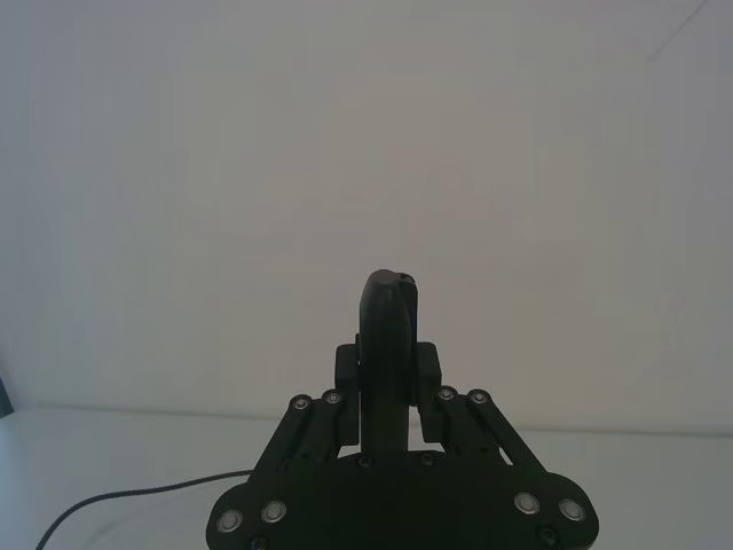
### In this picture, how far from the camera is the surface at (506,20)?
Roughly 37.2 cm

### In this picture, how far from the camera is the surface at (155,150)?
Roughly 49.6 cm

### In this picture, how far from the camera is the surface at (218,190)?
Roughly 49.4 cm

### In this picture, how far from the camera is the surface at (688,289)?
Roughly 40.2 cm

